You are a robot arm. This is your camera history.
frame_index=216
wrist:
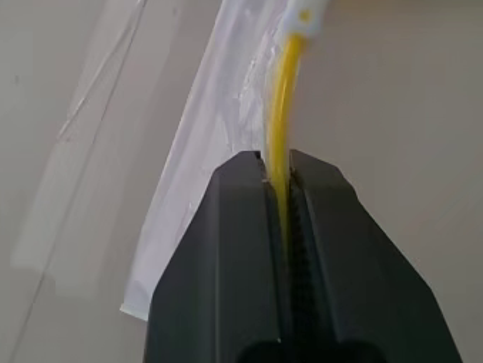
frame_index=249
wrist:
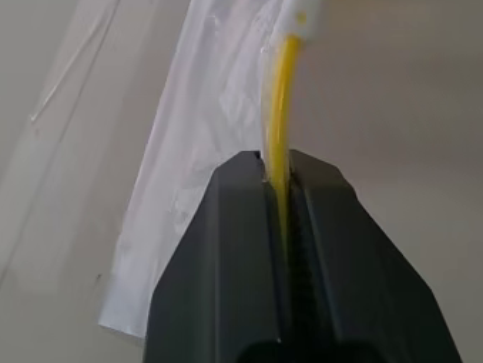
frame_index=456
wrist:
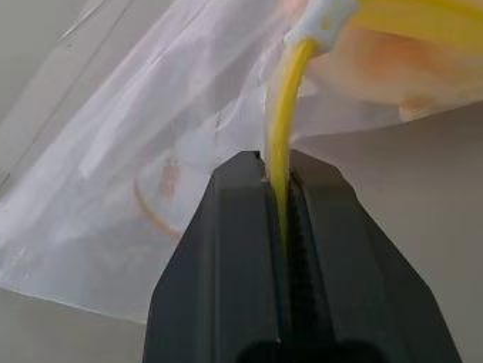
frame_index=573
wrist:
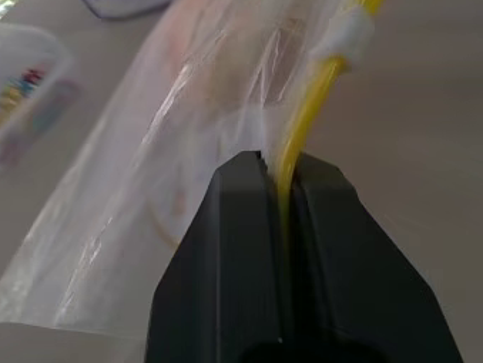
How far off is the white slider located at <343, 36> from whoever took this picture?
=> About 8.4 cm from the camera.
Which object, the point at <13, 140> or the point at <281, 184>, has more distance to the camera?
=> Looks like the point at <13, 140>.
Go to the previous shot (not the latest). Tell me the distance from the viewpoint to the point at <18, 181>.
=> About 22.4 cm.
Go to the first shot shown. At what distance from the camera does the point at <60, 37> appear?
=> It's about 30.8 cm away.
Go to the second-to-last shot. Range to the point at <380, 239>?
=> Its depth is about 7.4 cm.
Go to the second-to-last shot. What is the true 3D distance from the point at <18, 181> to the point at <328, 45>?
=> It comes to 16.5 cm.
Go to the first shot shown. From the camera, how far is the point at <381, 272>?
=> Somewhere near 6.9 cm.
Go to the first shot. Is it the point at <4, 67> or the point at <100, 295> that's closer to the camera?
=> Closer: the point at <100, 295>
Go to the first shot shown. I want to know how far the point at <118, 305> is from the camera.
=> I'd estimate 21.2 cm.
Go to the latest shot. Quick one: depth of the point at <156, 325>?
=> About 6.6 cm from the camera.
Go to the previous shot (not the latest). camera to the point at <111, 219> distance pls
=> About 19.1 cm from the camera.
